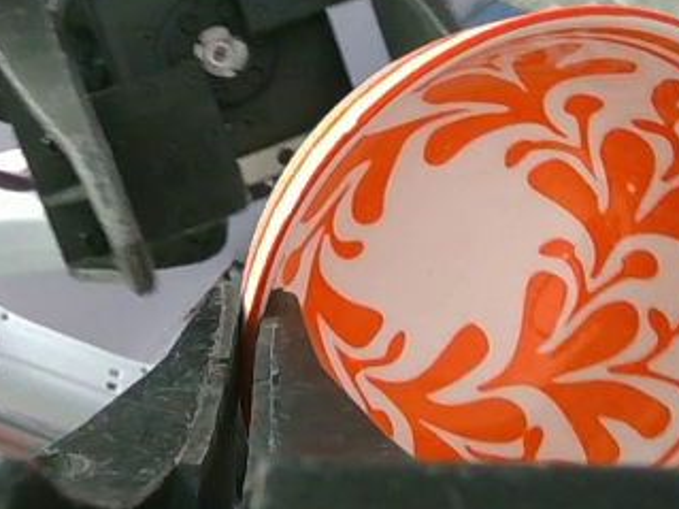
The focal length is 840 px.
**Question:** So which is further, the surface at column 333, row 309 or the surface at column 75, row 214?
(1) the surface at column 333, row 309
(2) the surface at column 75, row 214
**Answer:** (2) the surface at column 75, row 214

**Question:** So which is further, the surface at column 267, row 11 or the surface at column 373, row 222?
(1) the surface at column 267, row 11
(2) the surface at column 373, row 222
**Answer:** (1) the surface at column 267, row 11

**Question:** So which is further, the surface at column 109, row 346 or the surface at column 207, row 228?
(1) the surface at column 207, row 228
(2) the surface at column 109, row 346
**Answer:** (2) the surface at column 109, row 346

**Question:** How distant is the surface at column 109, row 346 from the surface at column 373, row 297?
(1) 825 mm
(2) 452 mm
**Answer:** (1) 825 mm

**Question:** From the camera, how far is the surface at column 373, row 297?
(1) 661 mm
(2) 420 mm
(3) 267 mm
(4) 170 mm
**Answer:** (4) 170 mm

**Question:** If you measured straight from the surface at column 333, row 309 to the surface at column 75, row 214 with a ruler, what would you get?
(1) 109 mm
(2) 191 mm
**Answer:** (1) 109 mm

